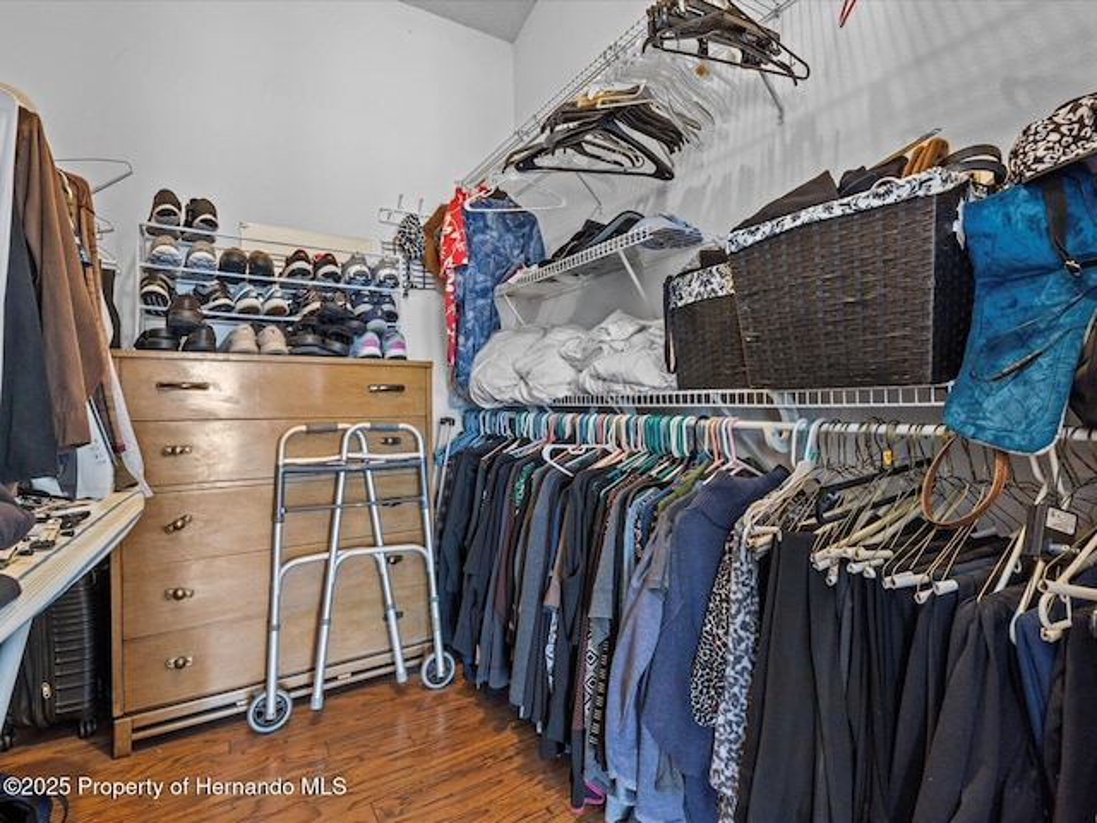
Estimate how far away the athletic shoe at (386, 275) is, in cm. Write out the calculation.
Edge pixels: (386, 257), (386, 294)
Actual size parallel to the image plane: about 15.0 cm
Apparent size = 294 - 257 = 37 px
Focal length: about 570 px
Depth = focal length * actual size / apparent size = 570 * 15.0 / 37 = 231.1 cm
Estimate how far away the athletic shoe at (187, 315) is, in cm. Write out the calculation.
Edge pixels: (184, 294), (184, 336)
Actual size parallel to the image plane: about 13.8 cm
Apparent size = 336 - 294 = 42 px
Depth = focal length * actual size / apparent size = 570 * 13.8 / 42 = 187.3 cm
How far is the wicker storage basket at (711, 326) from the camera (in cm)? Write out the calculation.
Edge pixels: (693, 268), (712, 389)
Actual size parallel to the image plane: about 30.7 cm
Apparent size = sqrt((712 - 693)^2 + (389 - 268)^2) = 122 px
Depth = focal length * actual size / apparent size = 570 * 30.7 / 122 = 143.4 cm
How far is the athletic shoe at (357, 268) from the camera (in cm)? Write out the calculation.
Edge pixels: (357, 253), (357, 286)
Actual size parallel to the image plane: about 12.9 cm
Apparent size = 286 - 253 = 33 px
Depth = focal length * actual size / apparent size = 570 * 12.9 / 33 = 222.8 cm
